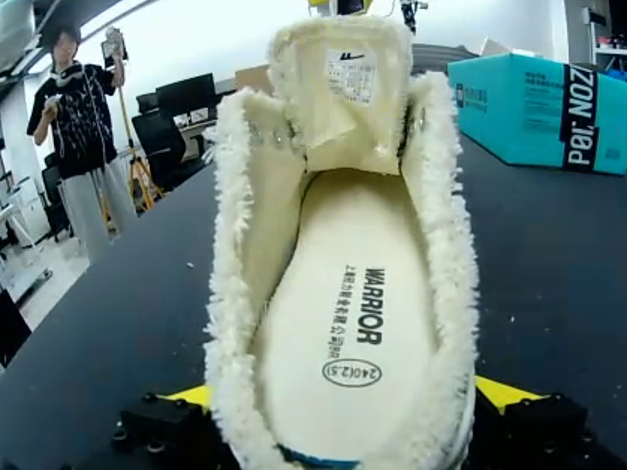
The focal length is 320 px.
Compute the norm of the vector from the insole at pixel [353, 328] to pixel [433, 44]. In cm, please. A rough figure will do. 333 centimetres.
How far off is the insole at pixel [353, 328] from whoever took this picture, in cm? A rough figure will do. 9 centimetres.
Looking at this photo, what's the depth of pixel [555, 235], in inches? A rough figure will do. 7 inches.
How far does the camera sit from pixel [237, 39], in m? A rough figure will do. 2.79 metres.
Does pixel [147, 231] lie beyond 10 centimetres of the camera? Yes.
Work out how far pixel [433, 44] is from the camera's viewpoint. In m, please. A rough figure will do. 2.55 metres.
